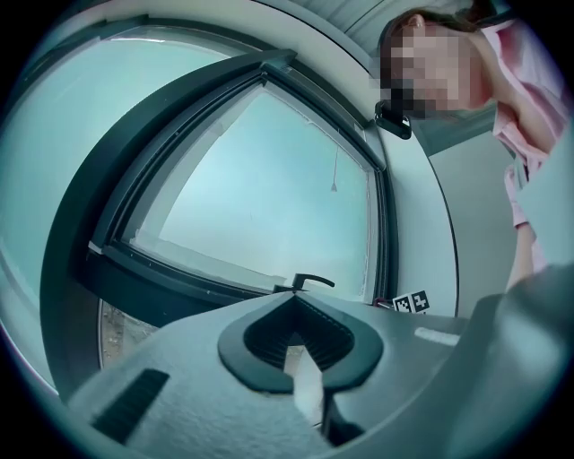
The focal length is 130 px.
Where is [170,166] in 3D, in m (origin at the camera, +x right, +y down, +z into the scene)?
(-0.264, -0.136, 0.229)

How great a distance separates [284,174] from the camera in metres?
0.412

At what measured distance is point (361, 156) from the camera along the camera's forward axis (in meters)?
0.651

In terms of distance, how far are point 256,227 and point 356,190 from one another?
0.542 m

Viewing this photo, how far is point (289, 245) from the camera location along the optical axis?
14.56 inches

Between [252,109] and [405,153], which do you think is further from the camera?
[405,153]

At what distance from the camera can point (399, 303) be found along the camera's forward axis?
29.1cm

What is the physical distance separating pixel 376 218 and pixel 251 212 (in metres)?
0.590

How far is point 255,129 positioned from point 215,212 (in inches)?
12.27

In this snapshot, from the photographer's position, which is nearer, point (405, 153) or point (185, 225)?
point (185, 225)

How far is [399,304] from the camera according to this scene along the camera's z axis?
0.291 meters

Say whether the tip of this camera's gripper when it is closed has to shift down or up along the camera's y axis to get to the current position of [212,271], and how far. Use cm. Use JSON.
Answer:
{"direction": "down", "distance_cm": 4.1}

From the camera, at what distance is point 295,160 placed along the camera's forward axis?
0.449 metres

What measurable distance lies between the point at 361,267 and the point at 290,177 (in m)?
0.469

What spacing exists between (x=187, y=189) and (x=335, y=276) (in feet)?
1.648

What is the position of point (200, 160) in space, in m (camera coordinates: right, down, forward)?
(-0.225, -0.170, 0.285)

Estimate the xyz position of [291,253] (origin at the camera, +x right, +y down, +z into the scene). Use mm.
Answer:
(3, 71, 368)

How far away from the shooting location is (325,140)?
584 millimetres

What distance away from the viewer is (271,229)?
35.2cm

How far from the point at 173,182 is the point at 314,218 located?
0.401m

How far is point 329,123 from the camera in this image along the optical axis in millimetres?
529

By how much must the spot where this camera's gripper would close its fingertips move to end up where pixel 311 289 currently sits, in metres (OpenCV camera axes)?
(0.056, 0.129, 0.267)

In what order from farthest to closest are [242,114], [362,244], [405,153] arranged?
[405,153]
[362,244]
[242,114]

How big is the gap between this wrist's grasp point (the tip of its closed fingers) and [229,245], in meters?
0.233

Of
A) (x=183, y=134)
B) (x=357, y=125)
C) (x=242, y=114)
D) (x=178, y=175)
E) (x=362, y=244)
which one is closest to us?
(x=183, y=134)

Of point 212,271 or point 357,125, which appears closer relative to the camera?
point 212,271

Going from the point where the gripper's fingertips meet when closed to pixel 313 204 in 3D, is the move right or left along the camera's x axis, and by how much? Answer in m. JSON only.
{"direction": "right", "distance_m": 0.071}
